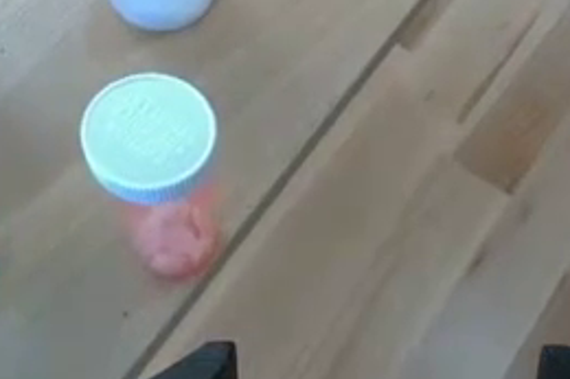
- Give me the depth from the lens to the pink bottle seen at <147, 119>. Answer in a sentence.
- Seen from the camera, the pink bottle seen at <147, 119> lies at a depth of 14.1 centimetres.
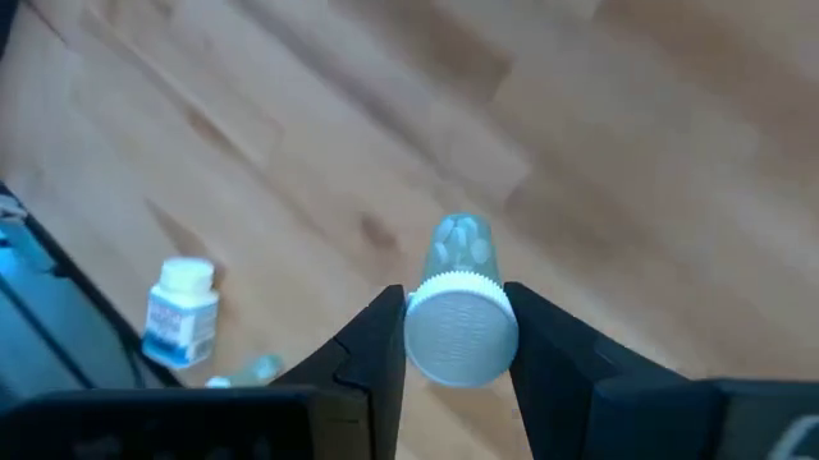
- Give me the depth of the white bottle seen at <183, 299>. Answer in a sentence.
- Seen from the camera, the white bottle seen at <183, 299> lies at a depth of 33.6 centimetres.
